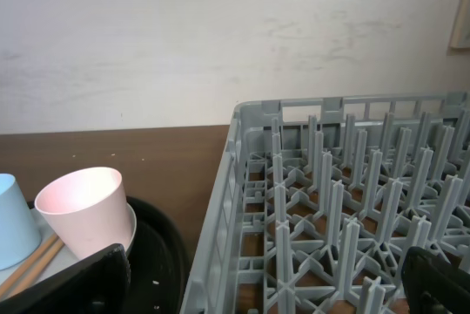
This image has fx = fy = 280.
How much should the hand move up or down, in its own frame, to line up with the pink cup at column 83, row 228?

10.2 centimetres down

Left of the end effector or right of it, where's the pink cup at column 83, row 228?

left

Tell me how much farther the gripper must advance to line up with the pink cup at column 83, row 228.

14.2 centimetres

